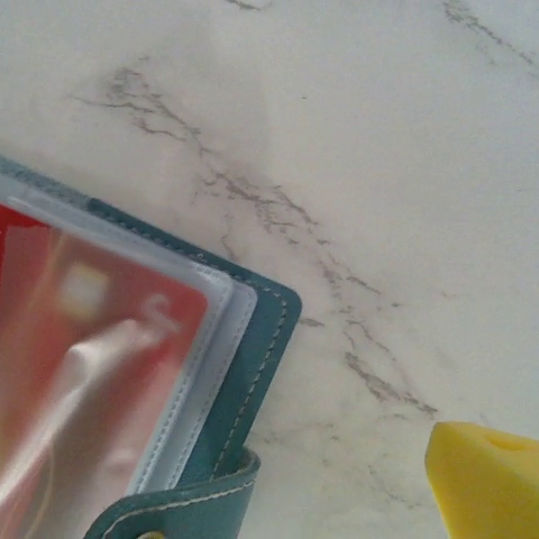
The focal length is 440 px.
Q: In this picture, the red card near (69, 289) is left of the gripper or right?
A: left
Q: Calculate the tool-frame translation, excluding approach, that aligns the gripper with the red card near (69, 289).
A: left: 3.1 cm, up: 2.8 cm
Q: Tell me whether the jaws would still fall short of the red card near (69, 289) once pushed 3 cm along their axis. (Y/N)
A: N
